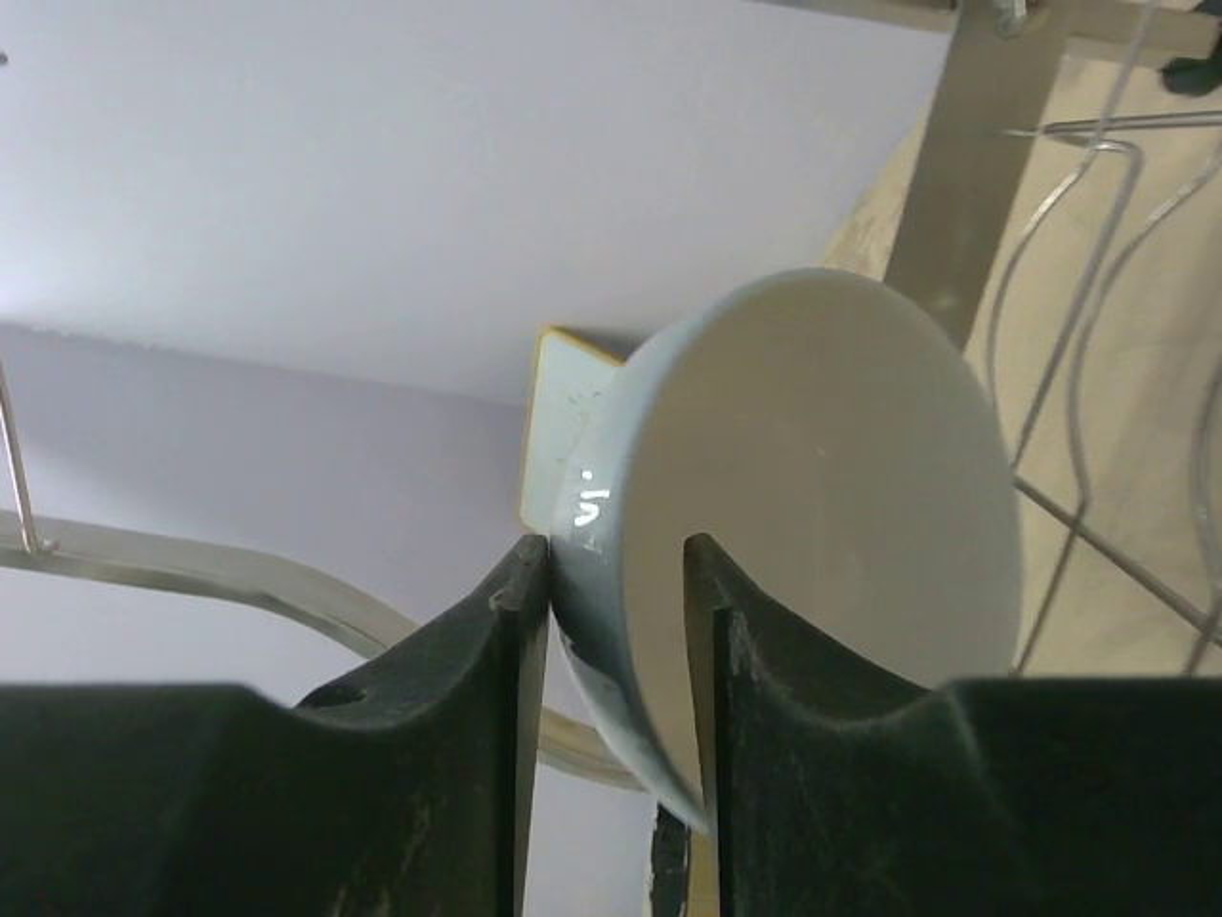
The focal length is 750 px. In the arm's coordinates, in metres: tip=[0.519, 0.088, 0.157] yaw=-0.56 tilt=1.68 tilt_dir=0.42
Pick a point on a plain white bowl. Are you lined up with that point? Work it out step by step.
Plain white bowl: at (804, 421)
Where the gripper would land if it went straight down: (661, 555)
Offset right in the picture ≈ 0.027 m
Offset up in the picture ≈ 0.027 m
Picture right, in the arm's axes = (cos(yaw), sin(yaw)) = (cos(-0.56), sin(-0.56)) = (0.847, -0.531)
Picture up, in the arm's axes = (-sin(yaw), cos(yaw)) = (0.531, 0.847)
Move = offset right × picture right + offset up × picture up = 0.027 × (0.847, -0.531) + 0.027 × (0.531, 0.847) = (0.037, 0.009) m
Target = tip + move = (0.519, 0.088) + (0.037, 0.009) = (0.556, 0.097) m
Distance to move = √(0.037² + 0.009²) = 0.038 m
Lined up (within 0.02 m)? 0.038 ≥ 0.02, so no
